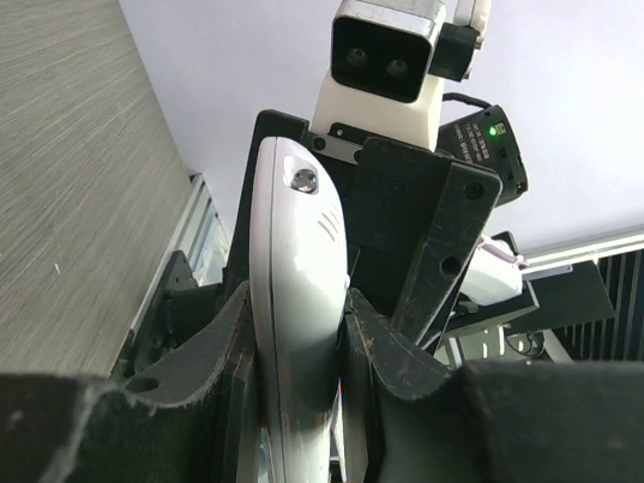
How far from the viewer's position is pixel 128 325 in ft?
1.373

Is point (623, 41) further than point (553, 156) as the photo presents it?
No

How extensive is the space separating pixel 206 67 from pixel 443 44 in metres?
0.526

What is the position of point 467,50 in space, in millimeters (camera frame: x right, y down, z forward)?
(55, -73, 178)

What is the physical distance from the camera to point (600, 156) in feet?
2.474

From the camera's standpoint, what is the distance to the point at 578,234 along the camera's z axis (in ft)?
2.744

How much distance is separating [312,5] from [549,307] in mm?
753

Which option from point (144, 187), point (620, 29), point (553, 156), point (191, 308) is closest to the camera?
point (191, 308)

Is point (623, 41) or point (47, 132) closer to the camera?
point (47, 132)

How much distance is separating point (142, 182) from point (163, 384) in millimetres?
483

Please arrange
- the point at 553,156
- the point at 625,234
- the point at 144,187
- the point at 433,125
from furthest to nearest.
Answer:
1. the point at 625,234
2. the point at 553,156
3. the point at 144,187
4. the point at 433,125

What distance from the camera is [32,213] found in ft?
1.057

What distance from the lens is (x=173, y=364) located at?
0.082 metres

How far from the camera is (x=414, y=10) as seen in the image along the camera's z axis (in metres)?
0.178

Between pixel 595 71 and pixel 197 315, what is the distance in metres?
0.646

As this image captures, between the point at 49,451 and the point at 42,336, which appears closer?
the point at 49,451

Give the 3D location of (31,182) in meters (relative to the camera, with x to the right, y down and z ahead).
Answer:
(-0.207, -0.042, 0.328)

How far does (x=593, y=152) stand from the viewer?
2.462 ft

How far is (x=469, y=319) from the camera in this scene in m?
0.556

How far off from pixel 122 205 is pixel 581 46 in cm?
64.1

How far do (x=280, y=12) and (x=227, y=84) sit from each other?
0.392ft

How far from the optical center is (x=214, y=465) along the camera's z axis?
0.215 ft

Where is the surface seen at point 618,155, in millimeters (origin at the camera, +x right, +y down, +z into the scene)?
(474, -138, 754)
